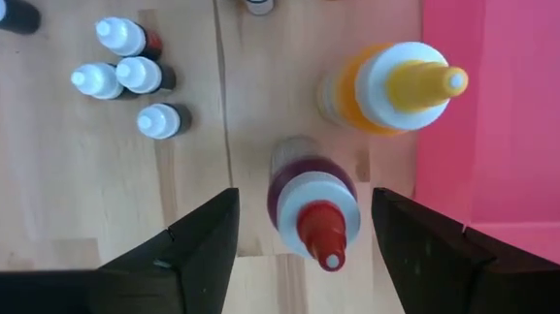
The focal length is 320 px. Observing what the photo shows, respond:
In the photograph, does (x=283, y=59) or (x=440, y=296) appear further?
(x=283, y=59)

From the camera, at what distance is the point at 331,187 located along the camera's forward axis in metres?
0.099

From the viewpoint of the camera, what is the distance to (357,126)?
118 mm

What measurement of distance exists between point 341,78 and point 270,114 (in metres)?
0.077

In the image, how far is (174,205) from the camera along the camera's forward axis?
0.198 meters

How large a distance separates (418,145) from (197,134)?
13.6cm

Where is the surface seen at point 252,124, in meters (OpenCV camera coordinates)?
(-0.016, -0.020, 0.191)

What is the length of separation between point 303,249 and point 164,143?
0.127 meters

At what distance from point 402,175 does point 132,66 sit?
6.42 inches

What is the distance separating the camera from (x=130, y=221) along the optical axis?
0.655ft

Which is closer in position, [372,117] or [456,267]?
[456,267]

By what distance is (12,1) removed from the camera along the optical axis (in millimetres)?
162

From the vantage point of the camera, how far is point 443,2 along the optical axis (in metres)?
0.181

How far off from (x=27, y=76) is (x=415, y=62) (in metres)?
0.212

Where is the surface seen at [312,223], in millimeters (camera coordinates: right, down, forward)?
(9, 19, 90)

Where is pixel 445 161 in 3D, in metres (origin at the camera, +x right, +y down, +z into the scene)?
(0.104, 0.003, 0.196)

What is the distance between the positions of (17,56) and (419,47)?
217 millimetres

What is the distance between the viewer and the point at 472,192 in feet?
0.653

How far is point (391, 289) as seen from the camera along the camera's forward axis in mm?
209

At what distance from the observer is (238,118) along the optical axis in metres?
0.191

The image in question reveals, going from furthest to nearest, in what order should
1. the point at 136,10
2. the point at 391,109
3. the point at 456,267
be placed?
the point at 136,10, the point at 391,109, the point at 456,267

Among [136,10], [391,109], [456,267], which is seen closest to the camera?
[456,267]
